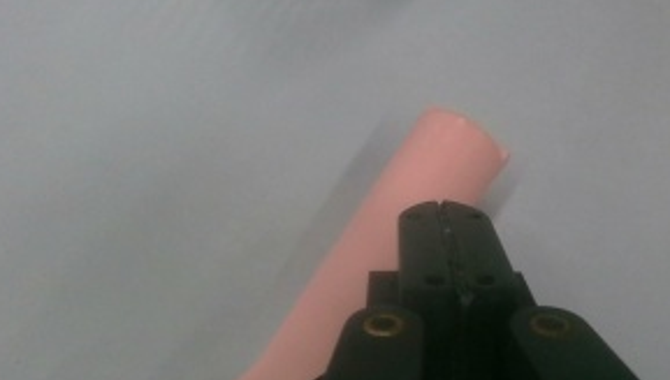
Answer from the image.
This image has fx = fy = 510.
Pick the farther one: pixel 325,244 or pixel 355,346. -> Pixel 325,244.
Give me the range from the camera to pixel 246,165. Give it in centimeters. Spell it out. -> Nineteen centimetres.
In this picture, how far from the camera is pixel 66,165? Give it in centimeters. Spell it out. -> Nineteen centimetres.
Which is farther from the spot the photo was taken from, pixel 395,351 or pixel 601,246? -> Pixel 601,246.
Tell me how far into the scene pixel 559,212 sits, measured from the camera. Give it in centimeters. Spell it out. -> Seventeen centimetres.
